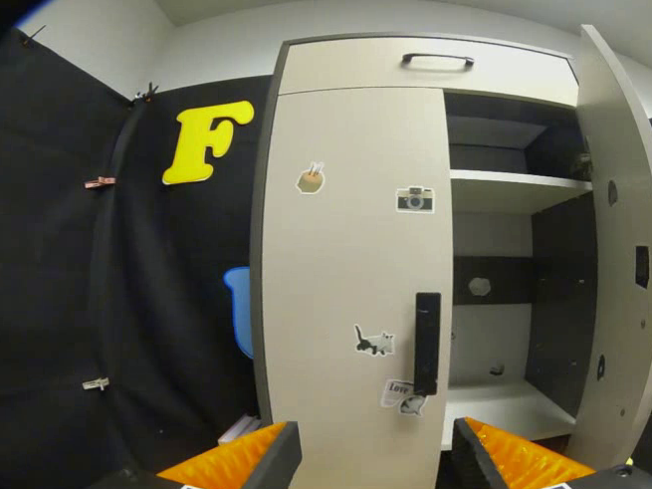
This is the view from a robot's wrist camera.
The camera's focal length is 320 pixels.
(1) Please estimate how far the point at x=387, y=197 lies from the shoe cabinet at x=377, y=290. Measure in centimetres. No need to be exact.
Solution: 14 centimetres
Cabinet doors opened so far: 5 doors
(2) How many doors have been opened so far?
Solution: 5 doors
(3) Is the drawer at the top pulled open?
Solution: No, it's closed.
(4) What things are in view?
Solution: A cabinet with stickers and an open door, black cloth with clips, a yellow letter, a blue shape and orange gripper fingers.
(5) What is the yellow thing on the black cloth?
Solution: It is a big yellow letter F.
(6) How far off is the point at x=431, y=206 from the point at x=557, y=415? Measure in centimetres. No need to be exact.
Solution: 48 centimetres
